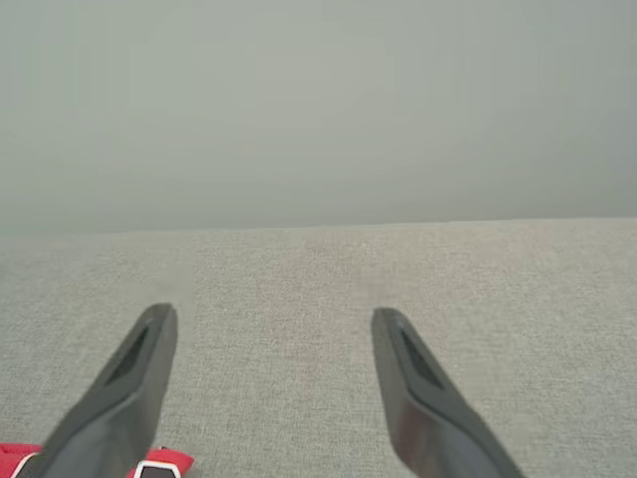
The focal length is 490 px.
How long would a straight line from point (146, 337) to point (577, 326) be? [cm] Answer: 30.4 cm.
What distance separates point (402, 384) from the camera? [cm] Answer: 8.6 cm.
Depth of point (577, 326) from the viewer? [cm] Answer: 32.3 cm.
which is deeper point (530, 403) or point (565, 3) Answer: Point (565, 3).
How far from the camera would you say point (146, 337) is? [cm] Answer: 9.2 cm.
